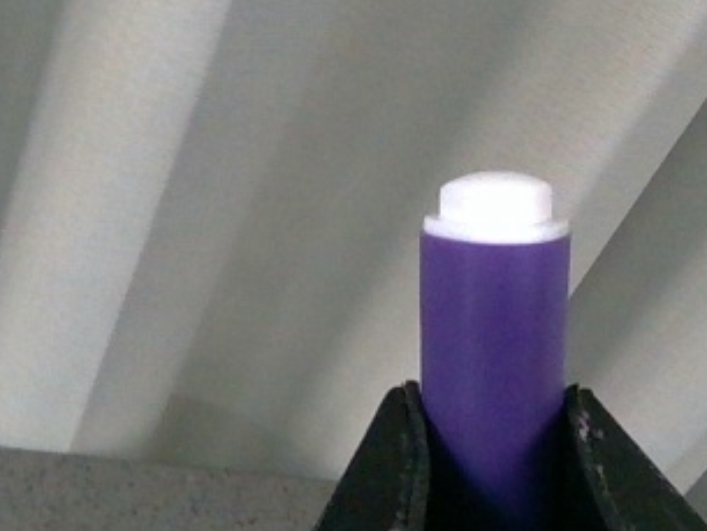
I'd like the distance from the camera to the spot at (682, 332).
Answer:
44.9 centimeters
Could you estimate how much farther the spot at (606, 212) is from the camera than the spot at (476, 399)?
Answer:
27.4 centimeters
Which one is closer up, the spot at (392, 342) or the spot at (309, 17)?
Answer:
the spot at (309, 17)
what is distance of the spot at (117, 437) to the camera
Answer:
41.0 centimeters
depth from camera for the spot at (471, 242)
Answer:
8.6 centimeters
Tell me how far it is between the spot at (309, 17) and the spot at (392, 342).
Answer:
16.6 centimeters
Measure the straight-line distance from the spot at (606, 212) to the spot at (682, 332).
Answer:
12.0 centimeters
